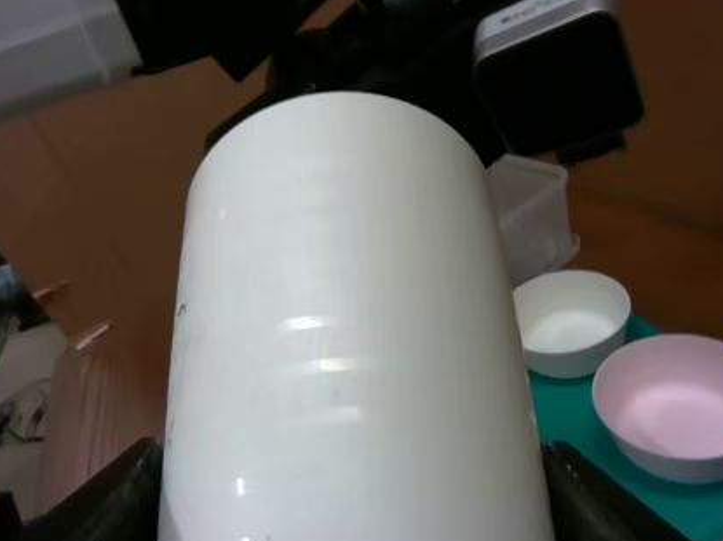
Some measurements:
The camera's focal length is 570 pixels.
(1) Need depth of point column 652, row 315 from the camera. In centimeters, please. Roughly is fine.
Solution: 56 centimeters, roughly.
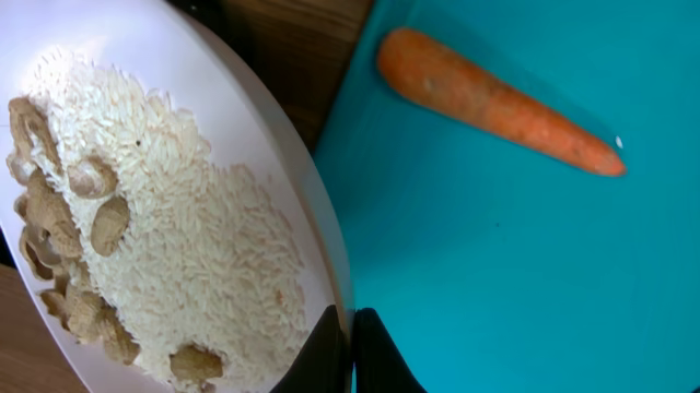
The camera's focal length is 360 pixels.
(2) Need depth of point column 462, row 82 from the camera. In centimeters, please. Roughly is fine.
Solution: 15 centimeters, roughly.
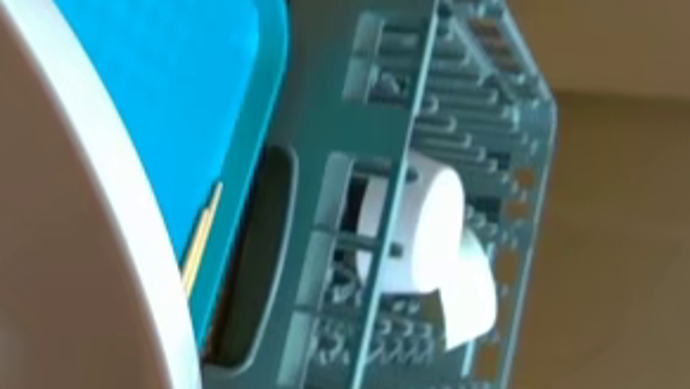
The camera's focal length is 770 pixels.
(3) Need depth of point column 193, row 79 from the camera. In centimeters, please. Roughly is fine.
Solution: 43 centimeters, roughly.
